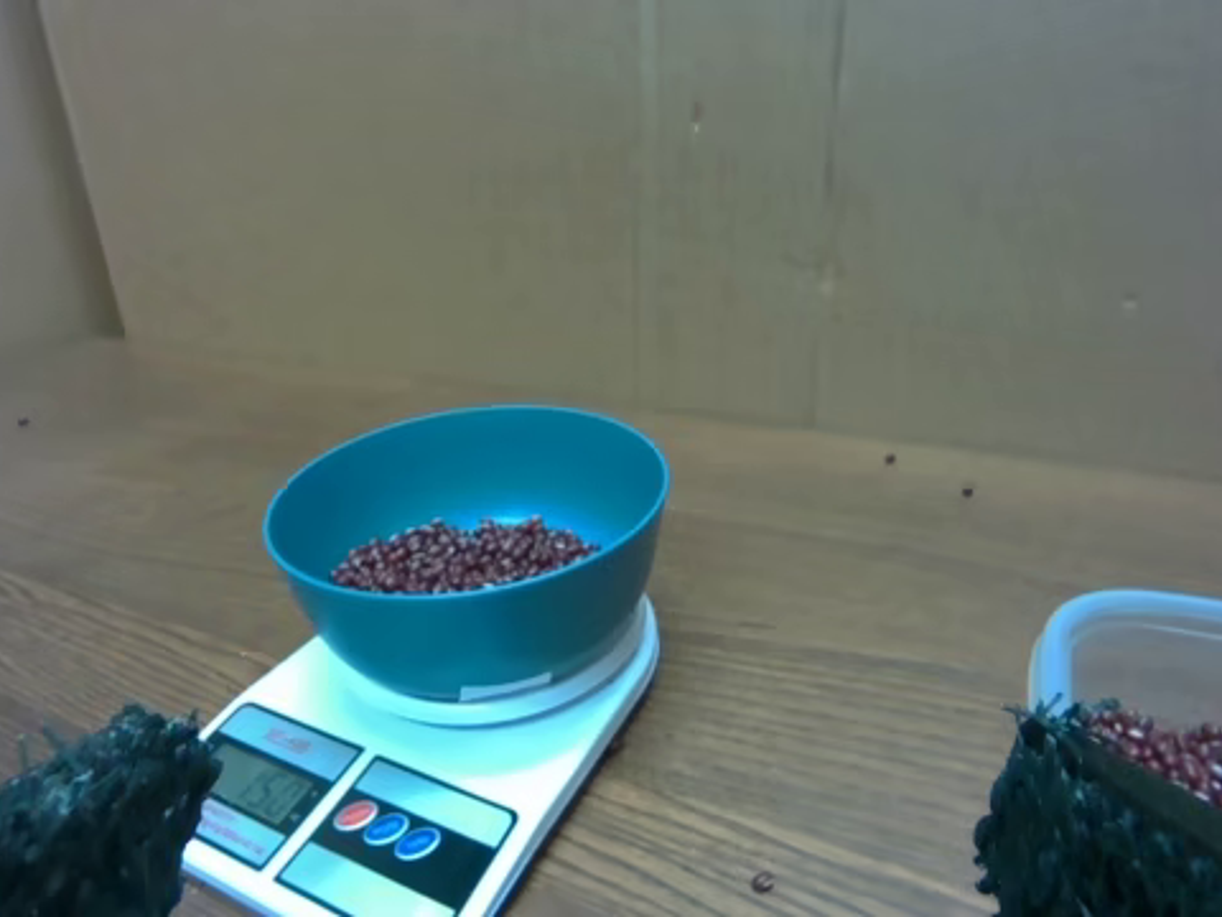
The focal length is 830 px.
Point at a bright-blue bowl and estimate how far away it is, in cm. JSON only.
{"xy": [507, 462], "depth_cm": 42.9}
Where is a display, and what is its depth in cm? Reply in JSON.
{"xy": [260, 788], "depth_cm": 31.7}
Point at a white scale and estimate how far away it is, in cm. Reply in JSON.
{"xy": [390, 798], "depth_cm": 30.6}
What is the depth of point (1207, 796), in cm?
26.9
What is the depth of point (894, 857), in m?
0.295
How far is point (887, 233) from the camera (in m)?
0.568
